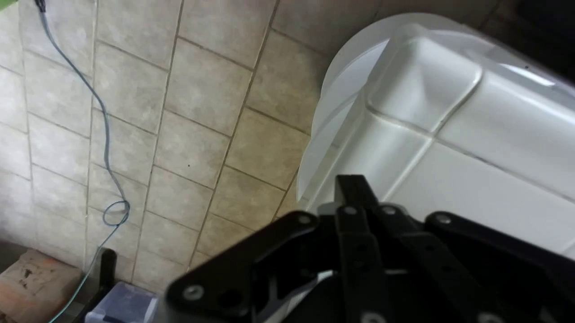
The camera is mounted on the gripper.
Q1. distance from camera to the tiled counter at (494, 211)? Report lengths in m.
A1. The camera is 0.264 m from the tiled counter at (494, 211).

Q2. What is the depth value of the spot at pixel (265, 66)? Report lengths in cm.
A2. 119.6 cm from the camera.

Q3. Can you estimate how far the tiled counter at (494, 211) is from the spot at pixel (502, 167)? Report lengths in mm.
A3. I'd say 42 mm.

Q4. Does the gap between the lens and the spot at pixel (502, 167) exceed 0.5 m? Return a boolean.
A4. False

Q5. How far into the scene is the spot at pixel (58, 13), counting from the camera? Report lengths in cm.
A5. Around 124.3 cm.

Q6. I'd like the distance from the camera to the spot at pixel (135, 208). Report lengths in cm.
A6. Somewhere near 171.4 cm.

